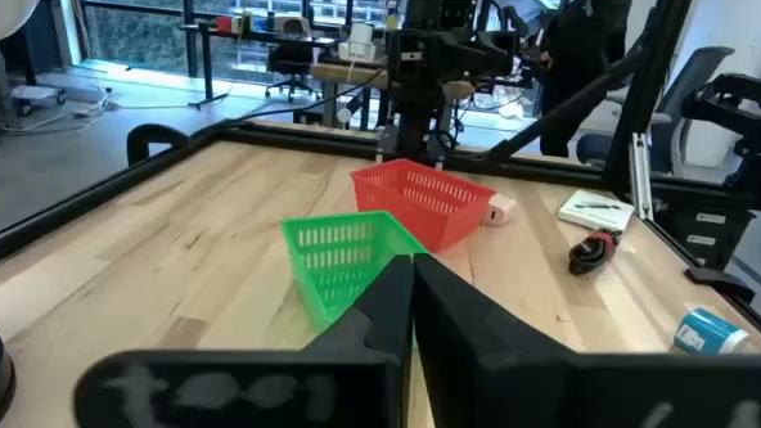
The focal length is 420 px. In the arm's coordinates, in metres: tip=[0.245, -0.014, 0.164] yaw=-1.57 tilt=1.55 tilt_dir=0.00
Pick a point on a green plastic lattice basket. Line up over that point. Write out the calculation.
Green plastic lattice basket: at (345, 246)
Spot straight below the gripper: below the picture
Offset right in the picture ≈ -0.028 m
Offset up in the picture ≈ 0.265 m
Picture right, in the arm's axes = (cos(yaw), sin(yaw)) = (cos(-1.57), sin(-1.57)) = (0.001, -1.000)
Picture up, in the arm's axes = (-sin(yaw), cos(yaw)) = (1.000, 0.001)
Move = offset right × picture right + offset up × picture up = -0.028 × (0.001, -1.000) + 0.265 × (1.000, 0.001) = (0.265, 0.028) m
Target = tip + move = (0.245, -0.014) + (0.265, 0.028) = (0.510, 0.014) m
Distance to move = √(0.265² + 0.028²) = 0.266 m
Lined up to begin with (within 0.02 m)? 0.266 ≥ 0.02, so no
